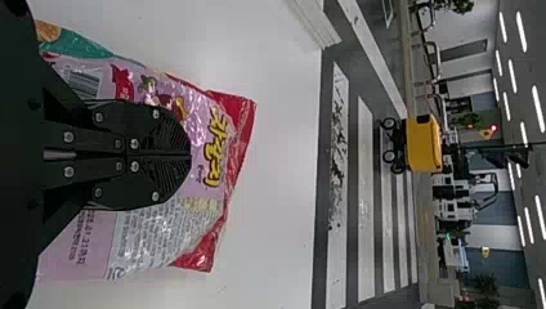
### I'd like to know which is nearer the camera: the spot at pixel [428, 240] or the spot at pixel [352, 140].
the spot at pixel [352, 140]

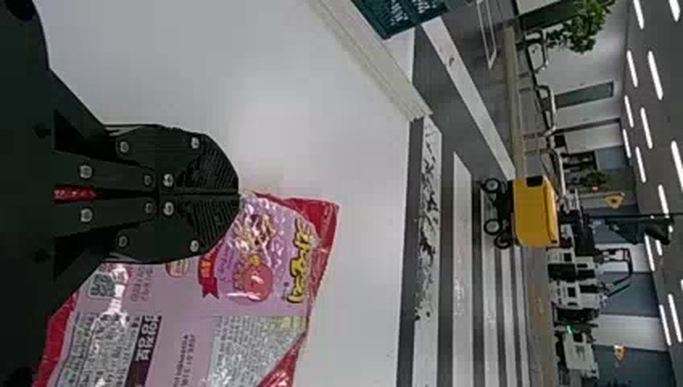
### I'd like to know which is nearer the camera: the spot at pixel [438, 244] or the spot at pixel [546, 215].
the spot at pixel [438, 244]

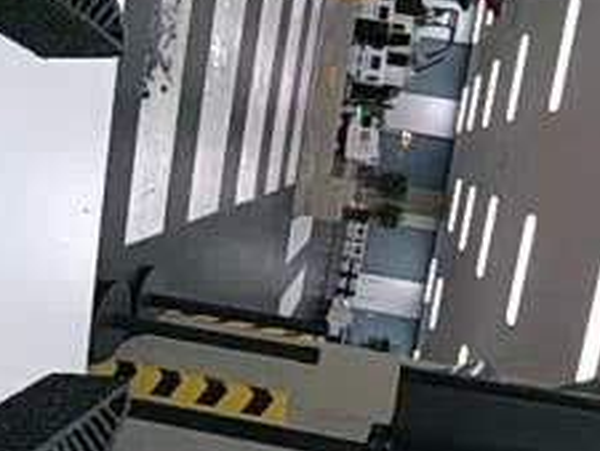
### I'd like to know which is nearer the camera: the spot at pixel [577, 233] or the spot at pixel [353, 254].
the spot at pixel [577, 233]

